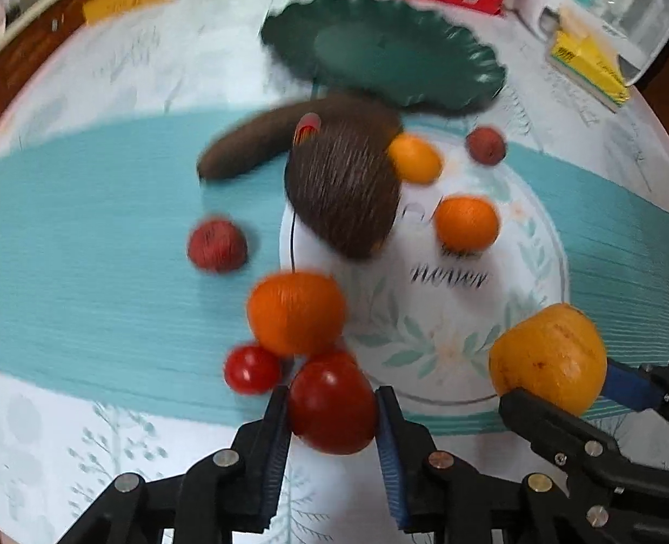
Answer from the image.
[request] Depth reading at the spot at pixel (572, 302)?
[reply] 19.7 centimeters
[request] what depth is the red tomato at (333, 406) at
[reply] 10.6 centimeters
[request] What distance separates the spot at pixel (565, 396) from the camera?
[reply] 10.6 centimeters
